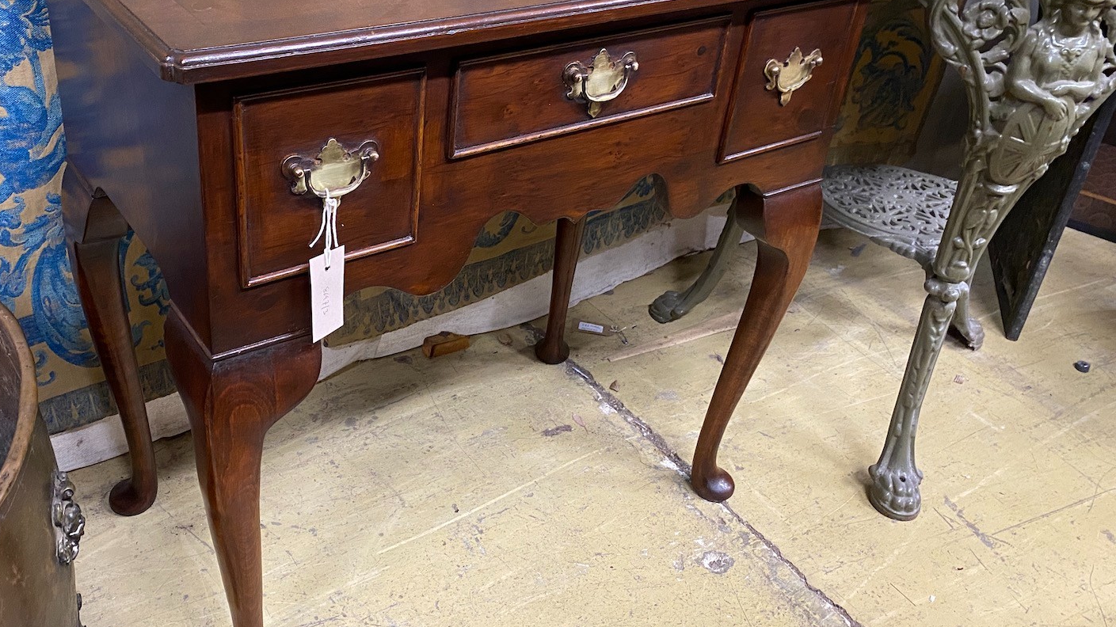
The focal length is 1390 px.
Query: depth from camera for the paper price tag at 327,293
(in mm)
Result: 1309 mm
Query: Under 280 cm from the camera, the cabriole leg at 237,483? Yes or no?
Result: Yes
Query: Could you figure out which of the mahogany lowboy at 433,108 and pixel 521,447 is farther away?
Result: Pixel 521,447
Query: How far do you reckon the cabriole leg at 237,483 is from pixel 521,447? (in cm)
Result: 71.0 cm
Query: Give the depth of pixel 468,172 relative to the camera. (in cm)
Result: 135.6 cm
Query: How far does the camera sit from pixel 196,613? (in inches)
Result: 66.9 in
